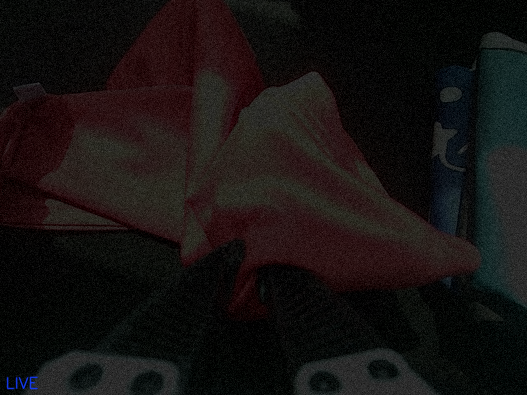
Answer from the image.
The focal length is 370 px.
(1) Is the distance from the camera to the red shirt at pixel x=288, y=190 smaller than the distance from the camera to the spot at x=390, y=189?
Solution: Yes.
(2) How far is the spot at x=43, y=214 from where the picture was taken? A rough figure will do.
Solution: Estimated at 23cm.
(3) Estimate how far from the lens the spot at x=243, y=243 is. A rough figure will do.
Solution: 14cm or so.
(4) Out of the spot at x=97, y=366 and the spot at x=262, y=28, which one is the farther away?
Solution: The spot at x=262, y=28 lies farther out.
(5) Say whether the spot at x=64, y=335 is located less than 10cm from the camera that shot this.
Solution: No.
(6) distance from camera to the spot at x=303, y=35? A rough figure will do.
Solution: It's roughly 25cm from the lens.
